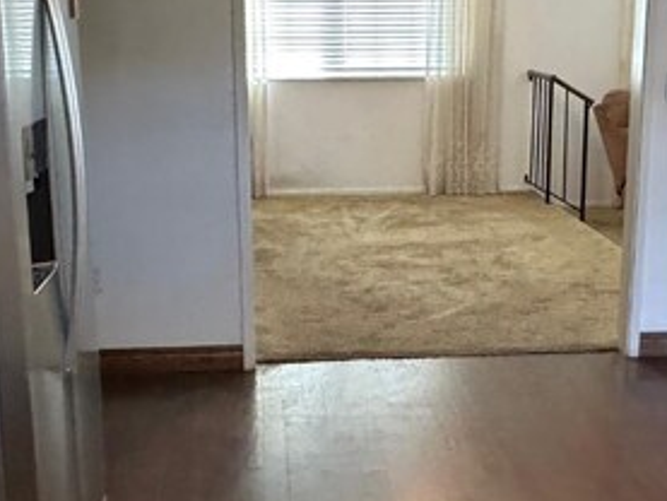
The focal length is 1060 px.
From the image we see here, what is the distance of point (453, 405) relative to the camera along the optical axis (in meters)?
3.83

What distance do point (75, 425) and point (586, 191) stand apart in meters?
5.87

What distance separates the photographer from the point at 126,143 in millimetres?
4070

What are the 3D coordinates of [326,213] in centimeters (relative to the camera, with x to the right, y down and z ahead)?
(-5, -26, 736)

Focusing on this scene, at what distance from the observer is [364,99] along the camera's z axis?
795cm

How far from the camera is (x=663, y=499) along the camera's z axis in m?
3.07

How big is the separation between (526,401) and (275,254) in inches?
101

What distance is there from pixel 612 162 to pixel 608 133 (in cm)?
21

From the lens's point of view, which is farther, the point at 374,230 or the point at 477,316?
the point at 374,230

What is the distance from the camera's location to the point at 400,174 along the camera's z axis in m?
8.08

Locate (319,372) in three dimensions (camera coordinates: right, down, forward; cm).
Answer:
(-6, 49, 423)

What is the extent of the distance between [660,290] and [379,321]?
126 cm

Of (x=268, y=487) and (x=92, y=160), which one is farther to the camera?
(x=92, y=160)

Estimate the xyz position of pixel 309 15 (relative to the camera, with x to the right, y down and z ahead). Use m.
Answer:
(-0.18, -1.72, 7.79)

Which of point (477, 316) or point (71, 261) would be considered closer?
point (71, 261)

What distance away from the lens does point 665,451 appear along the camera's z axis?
11.2 ft

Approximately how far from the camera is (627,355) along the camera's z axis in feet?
14.4

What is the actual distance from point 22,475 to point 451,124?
241 inches

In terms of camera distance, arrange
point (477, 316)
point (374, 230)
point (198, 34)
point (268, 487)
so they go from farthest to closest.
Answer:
point (374, 230) > point (477, 316) > point (198, 34) > point (268, 487)

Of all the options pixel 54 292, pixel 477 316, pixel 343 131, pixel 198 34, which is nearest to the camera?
pixel 54 292

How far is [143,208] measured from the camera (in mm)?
4137

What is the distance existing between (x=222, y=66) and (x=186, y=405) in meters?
1.28

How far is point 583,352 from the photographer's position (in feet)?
14.5
